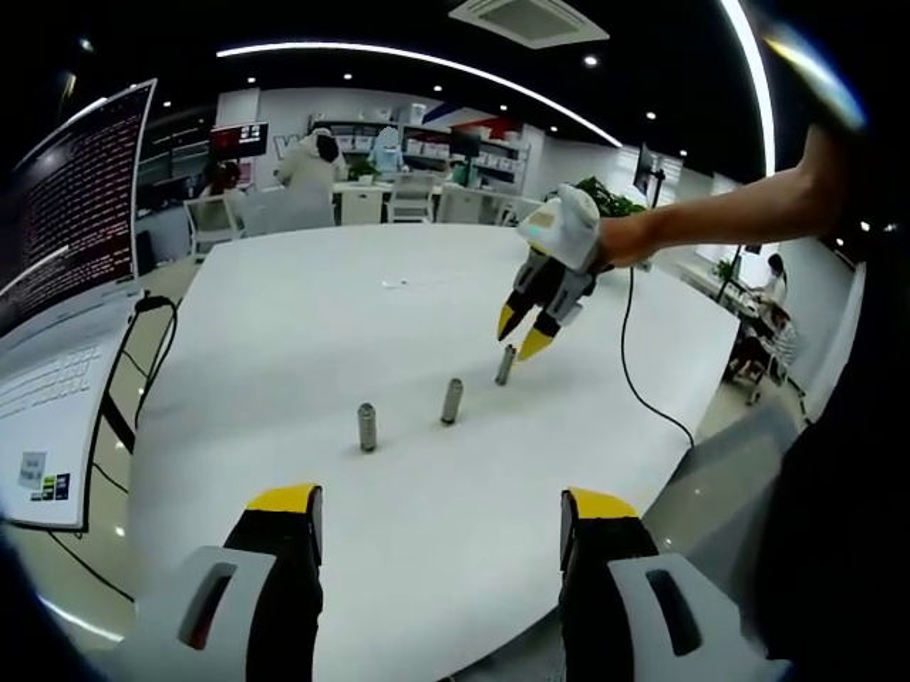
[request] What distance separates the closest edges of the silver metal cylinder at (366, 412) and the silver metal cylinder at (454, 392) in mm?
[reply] 77mm.
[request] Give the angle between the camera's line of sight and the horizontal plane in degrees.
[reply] 32°.
